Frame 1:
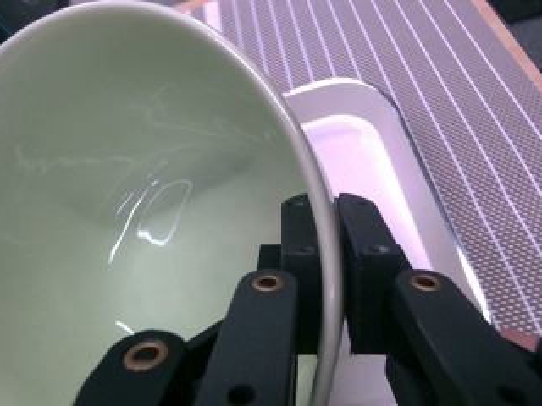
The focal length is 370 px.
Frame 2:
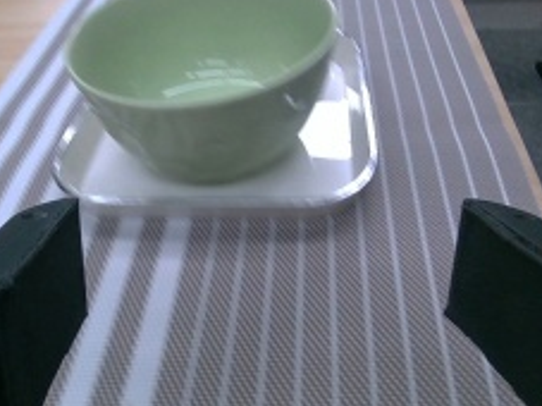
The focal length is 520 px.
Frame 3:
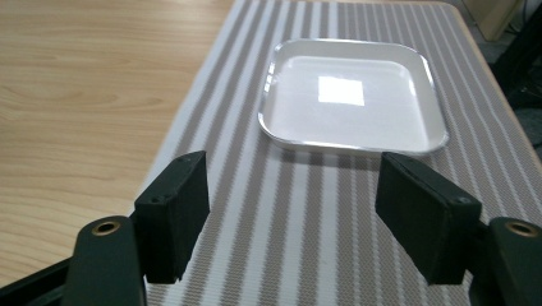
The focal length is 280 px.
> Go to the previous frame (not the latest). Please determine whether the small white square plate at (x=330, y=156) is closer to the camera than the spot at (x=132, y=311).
no
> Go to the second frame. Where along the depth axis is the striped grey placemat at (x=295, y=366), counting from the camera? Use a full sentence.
The striped grey placemat at (x=295, y=366) lies at roughly 0.187 m from the camera.
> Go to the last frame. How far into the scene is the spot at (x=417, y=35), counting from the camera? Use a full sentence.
Relative to the camera, the spot at (x=417, y=35) sits at a depth of 0.338 m.
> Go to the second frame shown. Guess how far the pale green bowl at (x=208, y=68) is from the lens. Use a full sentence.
The estimated depth of the pale green bowl at (x=208, y=68) from the camera is 0.287 m.
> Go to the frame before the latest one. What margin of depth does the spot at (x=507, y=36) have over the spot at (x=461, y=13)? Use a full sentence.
Behind the spot at (x=461, y=13), at a greater camera distance, sits the spot at (x=507, y=36), by 1.231 m.
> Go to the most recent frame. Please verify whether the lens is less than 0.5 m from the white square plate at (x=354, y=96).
yes
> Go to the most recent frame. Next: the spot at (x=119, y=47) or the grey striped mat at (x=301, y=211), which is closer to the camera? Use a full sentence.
Between the grey striped mat at (x=301, y=211) and the spot at (x=119, y=47), the nearer to the camera turns out to be the grey striped mat at (x=301, y=211).
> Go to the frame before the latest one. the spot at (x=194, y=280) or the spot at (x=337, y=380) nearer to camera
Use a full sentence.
Of the spot at (x=337, y=380) and the spot at (x=194, y=280), the one nearer the lens is the spot at (x=337, y=380).
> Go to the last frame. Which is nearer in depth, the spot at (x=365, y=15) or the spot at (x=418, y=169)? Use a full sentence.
Depth-wise, of the spot at (x=365, y=15) and the spot at (x=418, y=169), the nearer is the spot at (x=418, y=169).
